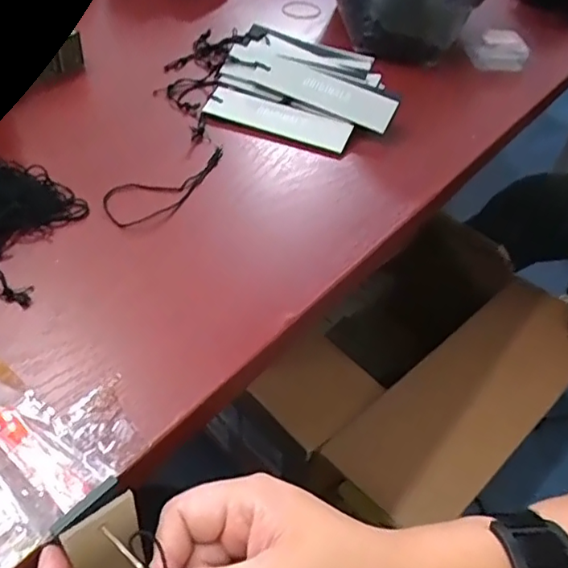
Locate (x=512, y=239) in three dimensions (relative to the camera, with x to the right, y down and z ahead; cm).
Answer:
(46.8, -9.2, 114.8)

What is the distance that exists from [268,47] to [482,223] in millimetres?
774

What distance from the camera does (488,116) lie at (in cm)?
70.5

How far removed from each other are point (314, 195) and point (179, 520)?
329mm

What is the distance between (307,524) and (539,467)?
1234 millimetres

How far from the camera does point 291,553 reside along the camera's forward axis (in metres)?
0.23

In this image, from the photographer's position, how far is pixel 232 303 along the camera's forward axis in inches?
26.09

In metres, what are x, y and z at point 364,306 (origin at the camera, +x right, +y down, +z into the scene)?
(0.180, 0.049, 1.249)

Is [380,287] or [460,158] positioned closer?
[460,158]

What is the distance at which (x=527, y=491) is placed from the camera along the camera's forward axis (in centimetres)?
130.1

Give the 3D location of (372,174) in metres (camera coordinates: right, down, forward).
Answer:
(0.076, -0.093, 0.477)

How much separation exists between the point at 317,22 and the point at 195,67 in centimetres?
20.1

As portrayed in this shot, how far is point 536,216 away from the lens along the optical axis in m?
1.05

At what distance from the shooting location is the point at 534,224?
3.543 ft

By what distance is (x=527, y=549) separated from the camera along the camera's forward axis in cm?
25.8

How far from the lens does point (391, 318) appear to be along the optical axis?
4.088ft

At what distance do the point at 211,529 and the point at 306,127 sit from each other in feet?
1.11

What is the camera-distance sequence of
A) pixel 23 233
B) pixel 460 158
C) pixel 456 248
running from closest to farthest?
pixel 23 233 < pixel 460 158 < pixel 456 248

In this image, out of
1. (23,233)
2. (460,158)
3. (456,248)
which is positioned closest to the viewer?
(23,233)

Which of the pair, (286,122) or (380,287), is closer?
(286,122)

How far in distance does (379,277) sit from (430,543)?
93.0 cm

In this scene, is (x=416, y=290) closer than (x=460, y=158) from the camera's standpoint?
No

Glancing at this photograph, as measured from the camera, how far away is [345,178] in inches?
18.54
